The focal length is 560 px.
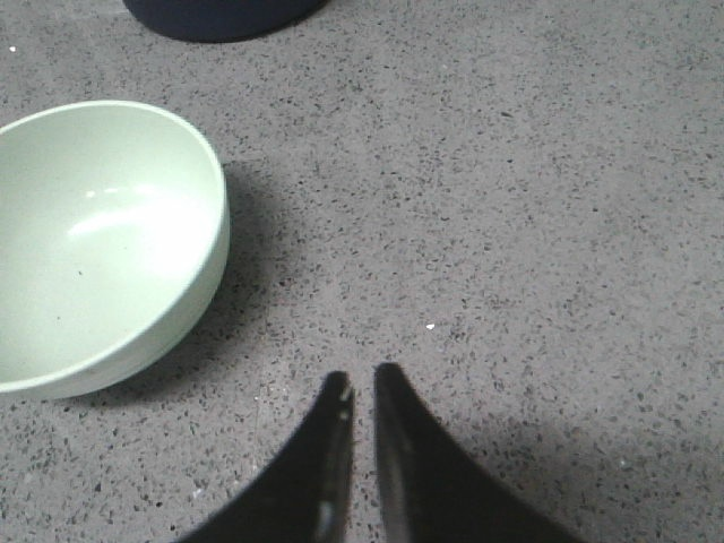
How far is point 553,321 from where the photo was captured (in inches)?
9.24

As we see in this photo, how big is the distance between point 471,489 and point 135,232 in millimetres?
247

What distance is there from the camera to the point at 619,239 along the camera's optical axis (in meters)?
0.253

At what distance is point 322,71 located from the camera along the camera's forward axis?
1.095 feet

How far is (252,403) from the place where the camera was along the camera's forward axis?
8.94 inches

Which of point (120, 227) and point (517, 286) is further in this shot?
point (120, 227)

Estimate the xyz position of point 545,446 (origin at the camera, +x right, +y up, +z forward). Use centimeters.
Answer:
(7.0, -7.0, 20.8)

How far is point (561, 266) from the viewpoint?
24.8 cm

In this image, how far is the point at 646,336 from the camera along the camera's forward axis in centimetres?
22.8

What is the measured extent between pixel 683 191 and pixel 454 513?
252 mm

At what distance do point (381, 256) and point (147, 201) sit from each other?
0.122 meters

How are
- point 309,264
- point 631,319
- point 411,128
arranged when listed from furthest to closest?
point 411,128, point 309,264, point 631,319

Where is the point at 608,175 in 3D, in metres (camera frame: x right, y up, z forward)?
(0.122, 0.040, 0.273)

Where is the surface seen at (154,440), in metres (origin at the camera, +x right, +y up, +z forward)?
(-0.081, -0.072, 0.223)

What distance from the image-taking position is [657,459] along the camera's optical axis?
0.664 feet

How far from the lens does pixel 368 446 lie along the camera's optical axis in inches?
8.42

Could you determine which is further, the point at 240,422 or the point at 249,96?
the point at 249,96

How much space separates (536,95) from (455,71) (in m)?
0.048

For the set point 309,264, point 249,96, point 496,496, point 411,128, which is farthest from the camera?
point 249,96

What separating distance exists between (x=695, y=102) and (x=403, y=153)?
0.508 feet

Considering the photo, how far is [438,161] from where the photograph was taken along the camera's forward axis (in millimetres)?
288

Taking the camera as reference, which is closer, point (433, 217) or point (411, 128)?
point (433, 217)

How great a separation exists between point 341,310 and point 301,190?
0.241 ft
